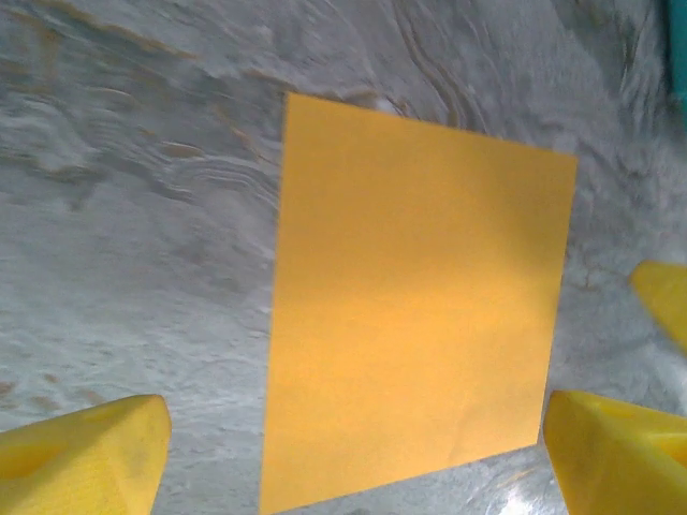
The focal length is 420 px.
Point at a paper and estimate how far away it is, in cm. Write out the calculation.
Pixel: (423, 231)
Opposite edges: (406, 477), (432, 125)
Span in the image = sqrt((432 - 406)^2 + (477 - 125)^2) = 353 px
Physical span: about 19.6 cm
Distance from the camera = focal length * physical span / span in the image = 420 * 19.6 / 353 = 23.3 cm
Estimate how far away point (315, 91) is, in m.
0.184
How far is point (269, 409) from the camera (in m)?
0.196
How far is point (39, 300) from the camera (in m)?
0.149
